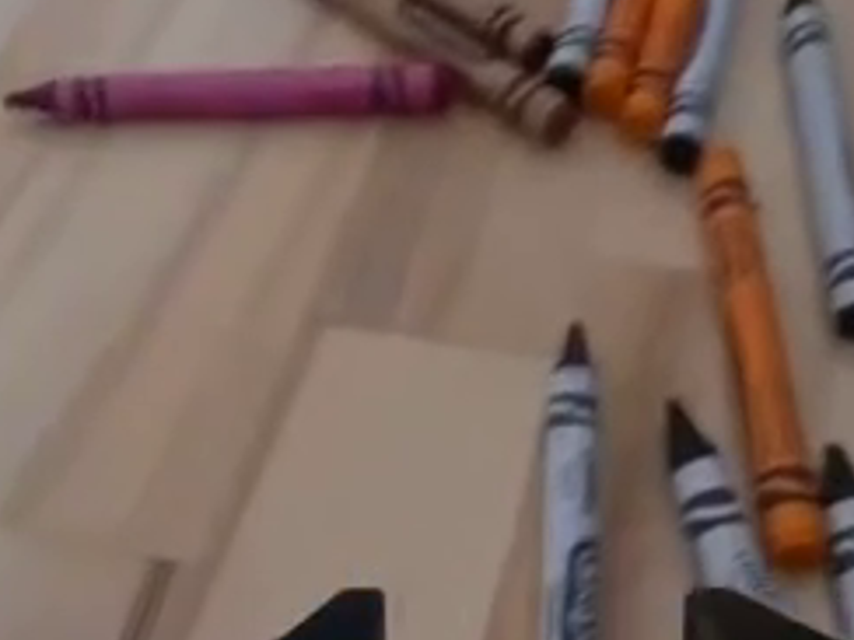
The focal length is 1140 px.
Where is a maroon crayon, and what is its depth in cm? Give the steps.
Pixel: (341, 89)
Edge pixels: (5, 102), (456, 88)
Size in the image = √((456 − 5)² + (102 − 88)²) = 451 px
Actual size ≈ 9.3 cm
Depth = focal length × actual size ÷ size in the image = 1140 × 9.3 ÷ 451 = 23.5 cm
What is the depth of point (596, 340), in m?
0.197
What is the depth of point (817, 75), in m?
0.219
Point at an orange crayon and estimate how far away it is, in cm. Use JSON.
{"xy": [782, 477], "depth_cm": 17.4}
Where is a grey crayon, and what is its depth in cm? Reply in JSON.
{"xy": [806, 33], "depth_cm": 22.5}
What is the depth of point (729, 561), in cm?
16.6
